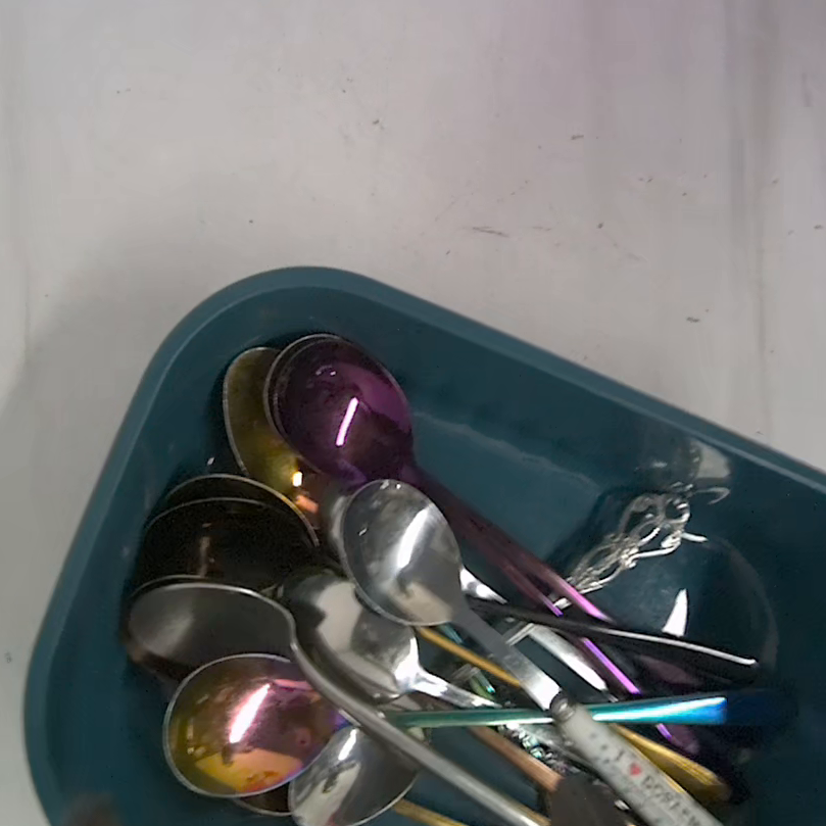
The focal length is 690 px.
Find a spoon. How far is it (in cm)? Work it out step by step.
Pixel: (245, 728)
Edge pixels: (192, 673), (289, 780)
Size in pixels = sqrt((289 - 192)**2 + (780 - 673)**2) = 144 px
Actual size ~ 4.2 cm
Distance = focal length * actual size / size in pixels = 690 * 4.2 / 144 = 20.1 cm
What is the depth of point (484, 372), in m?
0.20
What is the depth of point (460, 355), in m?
0.20
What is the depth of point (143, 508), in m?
0.20
